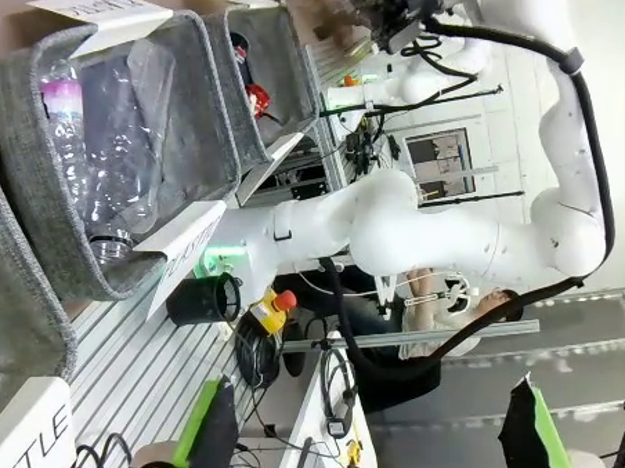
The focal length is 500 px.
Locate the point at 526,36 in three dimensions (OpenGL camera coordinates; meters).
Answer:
(0.296, 0.285, -0.627)

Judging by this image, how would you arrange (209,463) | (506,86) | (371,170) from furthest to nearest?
(506,86) > (371,170) > (209,463)

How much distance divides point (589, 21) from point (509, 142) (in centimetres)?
99.1

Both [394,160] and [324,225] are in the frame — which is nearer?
[324,225]

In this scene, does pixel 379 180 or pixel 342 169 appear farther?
pixel 342 169

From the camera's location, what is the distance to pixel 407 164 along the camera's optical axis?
2.663m

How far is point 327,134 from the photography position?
1965mm

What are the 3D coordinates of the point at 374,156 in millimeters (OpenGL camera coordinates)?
(304, 388, -2470)

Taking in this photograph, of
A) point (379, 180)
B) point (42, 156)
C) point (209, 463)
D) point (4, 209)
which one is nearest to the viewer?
point (209, 463)

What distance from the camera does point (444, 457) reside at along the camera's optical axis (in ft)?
8.866

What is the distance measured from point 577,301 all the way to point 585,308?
10.5cm

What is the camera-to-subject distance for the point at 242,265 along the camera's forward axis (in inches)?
35.90

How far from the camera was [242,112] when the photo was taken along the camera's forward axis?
63.9 centimetres

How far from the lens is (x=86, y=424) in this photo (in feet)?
1.926

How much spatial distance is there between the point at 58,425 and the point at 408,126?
8.731ft

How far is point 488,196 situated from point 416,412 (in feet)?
4.778

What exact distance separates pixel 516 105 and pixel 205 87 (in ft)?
8.715

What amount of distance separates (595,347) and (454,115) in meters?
1.912

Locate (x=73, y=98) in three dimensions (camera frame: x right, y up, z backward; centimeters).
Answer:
(-20.7, 12.0, -39.2)

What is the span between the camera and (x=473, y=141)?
2954 millimetres

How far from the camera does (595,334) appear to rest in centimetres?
322.3

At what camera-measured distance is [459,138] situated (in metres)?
2.527

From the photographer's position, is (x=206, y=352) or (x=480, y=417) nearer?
(x=206, y=352)
